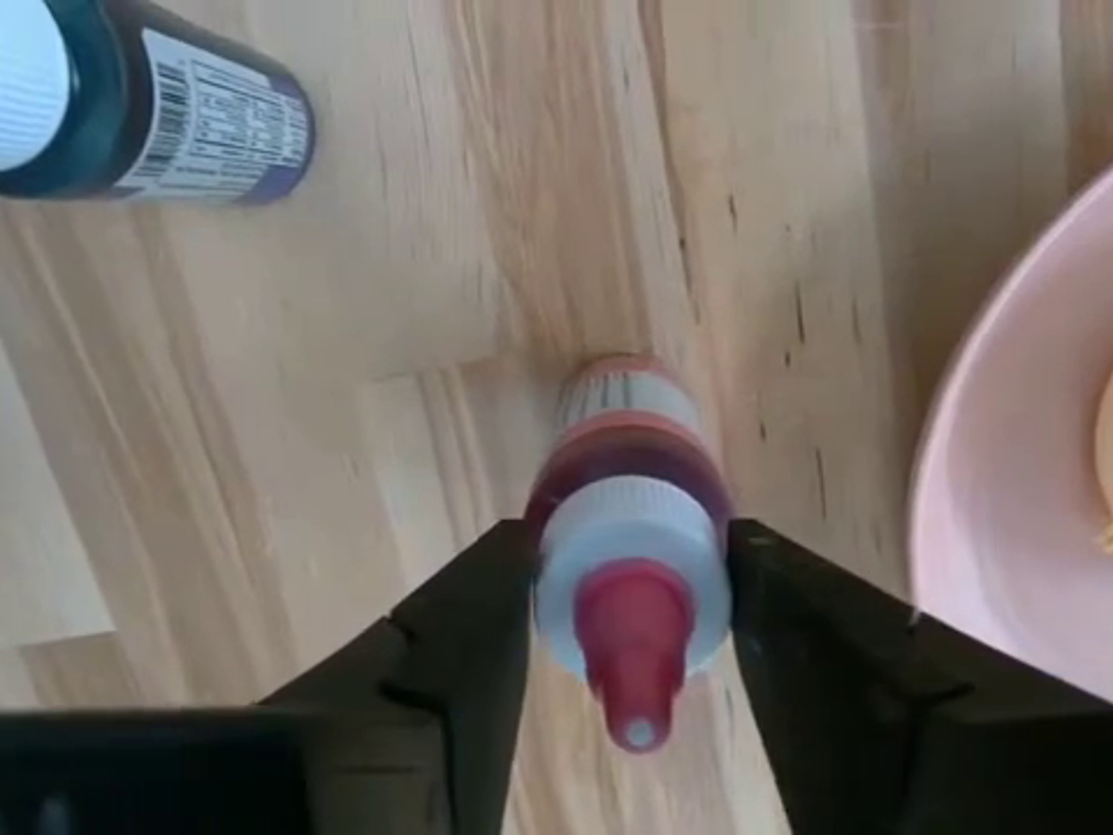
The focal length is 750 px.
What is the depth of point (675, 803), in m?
0.220
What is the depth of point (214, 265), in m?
0.185
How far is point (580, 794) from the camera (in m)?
0.221
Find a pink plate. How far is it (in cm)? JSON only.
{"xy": [1079, 611], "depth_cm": 18.6}
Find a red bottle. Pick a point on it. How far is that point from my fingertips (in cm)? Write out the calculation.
Where the fingertips would meet: pixel (636, 547), depth ≈ 10.9 cm
Red bottle: pixel (631, 506), depth ≈ 9.7 cm
Forward = object depth − fingertip depth = 9.7 − 10.9 = -1.2 cm
Right of the fingertips ≈ -0.2 cm
Down from the fingertips ≈ -0.7 cm
Distance = √(forward² + right² + down²) = √((-1.2)² + (-0.2)² + (-0.7)²) = 1.4 cm
